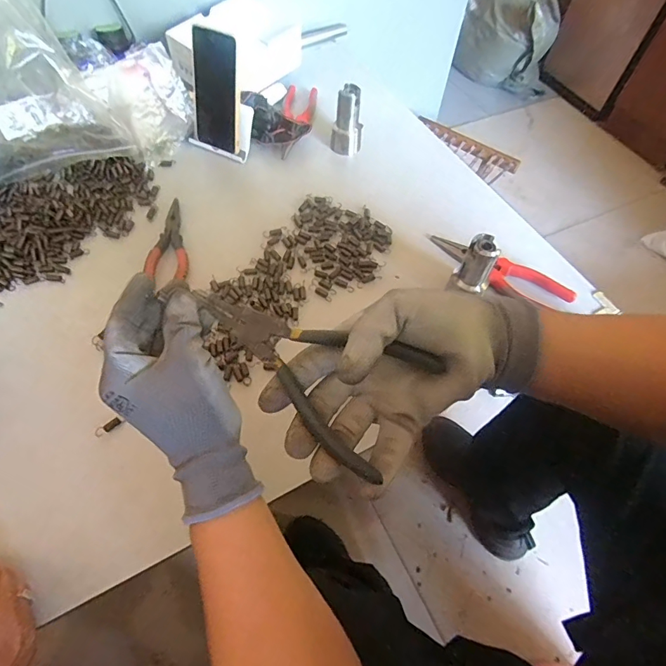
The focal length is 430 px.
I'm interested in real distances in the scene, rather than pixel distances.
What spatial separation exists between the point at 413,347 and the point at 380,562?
65.4cm

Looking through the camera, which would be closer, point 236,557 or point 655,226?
point 236,557

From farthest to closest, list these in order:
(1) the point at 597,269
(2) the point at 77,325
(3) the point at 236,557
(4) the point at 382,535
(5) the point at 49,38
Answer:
(1) the point at 597,269
(4) the point at 382,535
(5) the point at 49,38
(2) the point at 77,325
(3) the point at 236,557

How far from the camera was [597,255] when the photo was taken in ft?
4.035

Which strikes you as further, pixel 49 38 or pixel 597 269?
pixel 597 269

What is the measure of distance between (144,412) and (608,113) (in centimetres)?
182.5

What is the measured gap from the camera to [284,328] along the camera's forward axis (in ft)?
0.932

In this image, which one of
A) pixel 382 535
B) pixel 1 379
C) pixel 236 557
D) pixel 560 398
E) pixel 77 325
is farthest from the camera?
pixel 382 535

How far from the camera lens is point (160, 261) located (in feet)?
1.837

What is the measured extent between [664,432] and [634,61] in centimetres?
151.2

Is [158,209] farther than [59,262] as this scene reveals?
Yes

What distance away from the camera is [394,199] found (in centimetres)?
67.2

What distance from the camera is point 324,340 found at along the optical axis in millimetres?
286

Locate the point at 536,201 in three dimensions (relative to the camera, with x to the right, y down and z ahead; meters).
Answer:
(0.641, -0.413, 1.361)

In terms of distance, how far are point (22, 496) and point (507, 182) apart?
1431 mm

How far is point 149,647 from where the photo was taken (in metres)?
0.720

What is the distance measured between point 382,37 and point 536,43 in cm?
60.8

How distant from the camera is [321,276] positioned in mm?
571

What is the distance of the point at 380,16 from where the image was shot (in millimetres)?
1163

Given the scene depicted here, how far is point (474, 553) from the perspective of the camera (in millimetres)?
802

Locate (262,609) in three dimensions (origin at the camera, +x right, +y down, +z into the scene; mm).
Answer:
(-43, 169, 264)

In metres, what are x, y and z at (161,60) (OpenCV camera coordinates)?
(-0.252, -0.400, 0.636)

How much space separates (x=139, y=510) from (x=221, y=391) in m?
0.213
